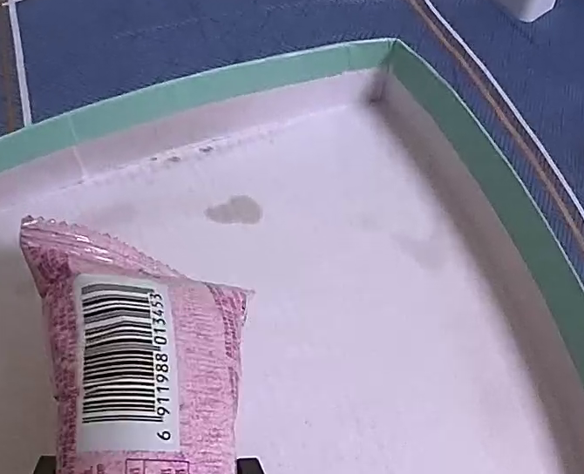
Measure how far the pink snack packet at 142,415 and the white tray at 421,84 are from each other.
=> 15.0 centimeters
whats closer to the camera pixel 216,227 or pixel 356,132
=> Pixel 216,227
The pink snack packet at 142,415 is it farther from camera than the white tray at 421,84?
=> No
